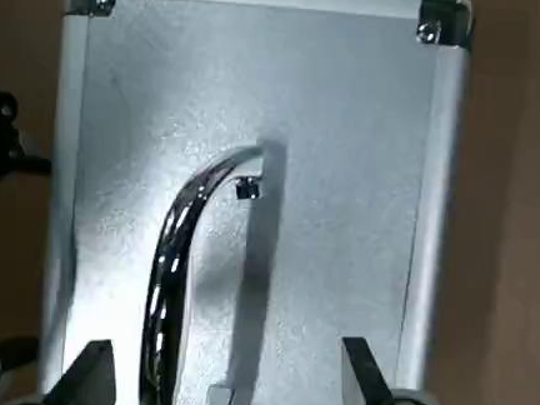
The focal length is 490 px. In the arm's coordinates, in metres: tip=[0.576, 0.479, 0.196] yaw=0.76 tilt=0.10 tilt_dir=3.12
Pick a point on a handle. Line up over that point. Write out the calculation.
Handle: pixel (184, 291)
Where the gripper would land: (244, 311)
Offset right in the picture ≈ -0.017 m
Offset up in the picture ≈ 0.017 m
Picture right, in the arm's axes = (cos(yaw), sin(yaw)) = (cos(0.76), sin(0.76)) = (0.725, 0.689)
Picture up, in the arm's axes = (-sin(yaw), cos(yaw)) = (-0.689, 0.725)
Move = offset right * picture right + offset up * picture up = -0.017 * (0.725, 0.689) + 0.017 * (-0.689, 0.725) = (-0.024, 0.001) m
New position = tip + move = (0.576, 0.479) + (-0.024, 0.001) = (0.552, 0.480) m
Distance to move = sqrt((-0.024)^2 + 0.001^2) = 0.024 m
Lined up to begin with (within 0.02 m)? 0.024 >= 0.02, so no
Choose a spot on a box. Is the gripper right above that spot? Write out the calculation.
Box: pixel (256, 129)
Where the gripper would land: (244, 311)
Offset right in the picture ≈ 0.006 m
Offset up in the picture ≈ 0.073 m
Picture right, in the arm's axes = (cos(yaw), sin(yaw)) = (cos(0.76), sin(0.76)) = (0.725, 0.689)
Picture up, in the arm's axes = (-sin(yaw), cos(yaw)) = (-0.689, 0.725)
Move = offset right * picture right + offset up * picture up = 0.006 * (0.725, 0.689) + 0.073 * (-0.689, 0.725) = (-0.046, 0.057) m
New position = tip + move = (0.576, 0.479) + (-0.046, 0.057) = (0.530, 0.536) m
Distance to move = sqrt((-0.046)^2 + 0.057^2) = 0.073 m
Lined up (within 0.02 m)? 0.073 >= 0.02, so no
